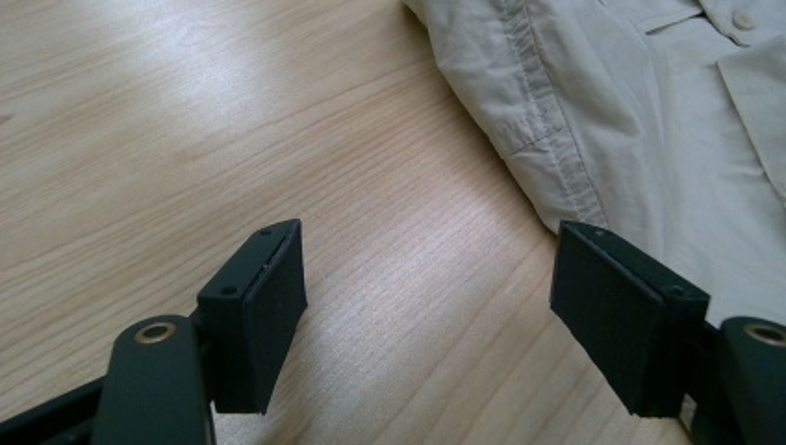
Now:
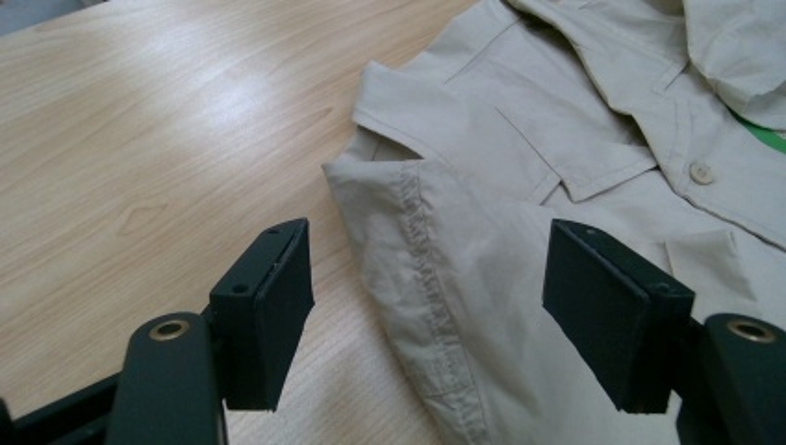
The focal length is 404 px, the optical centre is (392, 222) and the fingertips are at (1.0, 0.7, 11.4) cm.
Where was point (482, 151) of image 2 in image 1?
out of view
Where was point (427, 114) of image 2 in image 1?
out of view
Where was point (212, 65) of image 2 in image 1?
out of view
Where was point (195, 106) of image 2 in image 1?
out of view
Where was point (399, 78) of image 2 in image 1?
out of view
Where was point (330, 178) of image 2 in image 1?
out of view
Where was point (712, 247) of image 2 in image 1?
[768, 50]
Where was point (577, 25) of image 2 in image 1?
out of view
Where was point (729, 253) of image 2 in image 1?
[784, 51]
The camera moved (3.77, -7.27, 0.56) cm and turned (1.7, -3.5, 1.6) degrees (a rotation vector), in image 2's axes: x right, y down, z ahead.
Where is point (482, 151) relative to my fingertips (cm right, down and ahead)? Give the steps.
In image 1: out of view, so can't triangulate
Depth by eye ≈ 16.5 cm
Right of the camera = (x − centre x) × depth ÷ focal length = (482 − 392) × 16.5 ÷ 404 = 3.7 cm
Down from the camera = (y − centre y) × depth ÷ focal length = (151 − 222) × 16.5 ÷ 404 = -2.9 cm
From the fingertips = (right, down, depth) − fingertips = (3.7, -2.9, 16.5) − (1.0, 0.7, 11.4) = (2.7, -3.6, 5.1) cm
If I closed now, would that point be between the fingertips? no
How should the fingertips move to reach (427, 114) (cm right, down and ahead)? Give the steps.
In image 1: out of view, so can't triangulate
Depth by eye ≈ 17.4 cm
Right of the camera = (x − centre x) × depth ÷ focal length = (427 − 392) × 17.4 ÷ 404 = 1.5 cm
Down from the camera = (y − centre y) × depth ÷ focal length = (114 − 222) × 17.4 ÷ 404 = -4.7 cm
From the fingertips = (right, down, depth) − fingertips = (1.5, -4.7, 17.4) − (1.0, 0.7, 11.4) = (0.5, -5.4, 6.0) cm
If I closed now, would that point be between the fingertips? no
